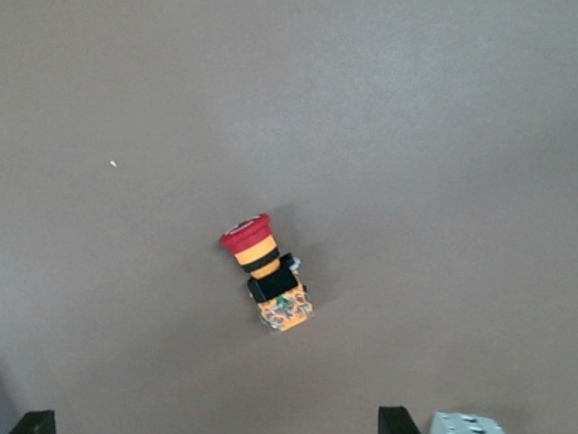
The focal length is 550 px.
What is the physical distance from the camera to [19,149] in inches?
15.49

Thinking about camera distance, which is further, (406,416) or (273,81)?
(273,81)

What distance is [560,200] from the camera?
39.4 cm

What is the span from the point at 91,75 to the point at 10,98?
0.06 m

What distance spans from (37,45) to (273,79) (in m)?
0.17

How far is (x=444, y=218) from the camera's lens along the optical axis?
1.297 ft

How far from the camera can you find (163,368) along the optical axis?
40.6cm

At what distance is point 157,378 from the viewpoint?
0.41 m

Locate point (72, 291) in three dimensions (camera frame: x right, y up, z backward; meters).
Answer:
(-0.163, -0.057, -0.402)

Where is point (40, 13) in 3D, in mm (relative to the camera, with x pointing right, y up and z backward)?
(-181, 148, -386)

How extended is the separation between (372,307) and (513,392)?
120 millimetres

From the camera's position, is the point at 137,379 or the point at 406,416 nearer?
the point at 406,416

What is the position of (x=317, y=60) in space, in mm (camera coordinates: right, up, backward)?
(19, 110, -387)

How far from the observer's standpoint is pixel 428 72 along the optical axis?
38.8 cm

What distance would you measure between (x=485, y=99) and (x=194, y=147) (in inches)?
8.15

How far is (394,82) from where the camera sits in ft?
1.27

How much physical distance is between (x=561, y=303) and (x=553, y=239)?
1.82 inches

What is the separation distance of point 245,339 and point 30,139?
0.715 feet

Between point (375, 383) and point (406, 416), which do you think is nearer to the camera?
point (406, 416)

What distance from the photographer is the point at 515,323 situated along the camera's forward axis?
401 mm

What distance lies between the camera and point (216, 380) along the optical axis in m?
0.41
